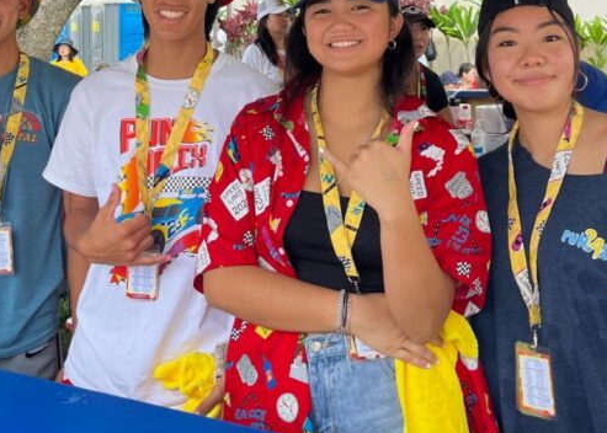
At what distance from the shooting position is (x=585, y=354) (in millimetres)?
1571

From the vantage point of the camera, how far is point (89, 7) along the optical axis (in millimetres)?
18266

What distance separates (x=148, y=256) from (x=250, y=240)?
30 cm

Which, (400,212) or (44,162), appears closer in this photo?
(400,212)

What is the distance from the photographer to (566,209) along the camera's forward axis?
1.60 meters

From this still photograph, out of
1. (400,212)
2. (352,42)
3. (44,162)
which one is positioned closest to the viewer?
(400,212)

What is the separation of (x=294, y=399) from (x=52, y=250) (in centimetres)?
96

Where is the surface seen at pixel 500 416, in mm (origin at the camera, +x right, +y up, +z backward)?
(417, -424, -1693)

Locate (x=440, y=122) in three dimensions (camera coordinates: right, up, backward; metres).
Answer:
(0.29, 0.20, -1.69)

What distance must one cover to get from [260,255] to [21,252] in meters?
0.83

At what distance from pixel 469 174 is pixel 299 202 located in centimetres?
36

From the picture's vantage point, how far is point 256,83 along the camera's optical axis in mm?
2060

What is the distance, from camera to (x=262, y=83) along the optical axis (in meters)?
2.07

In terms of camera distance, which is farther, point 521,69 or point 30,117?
point 30,117

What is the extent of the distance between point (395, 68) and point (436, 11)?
1221 cm

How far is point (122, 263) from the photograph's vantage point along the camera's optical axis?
6.01 feet

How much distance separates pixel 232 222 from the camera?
1684mm

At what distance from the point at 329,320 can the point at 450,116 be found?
199 centimetres

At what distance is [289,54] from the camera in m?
1.92

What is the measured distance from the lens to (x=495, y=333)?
1704 millimetres

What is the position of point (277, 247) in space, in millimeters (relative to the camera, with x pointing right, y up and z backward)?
(-55, -66, -1651)

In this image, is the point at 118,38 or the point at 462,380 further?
the point at 118,38

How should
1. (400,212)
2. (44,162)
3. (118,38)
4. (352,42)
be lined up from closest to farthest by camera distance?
(400,212) < (352,42) < (44,162) < (118,38)
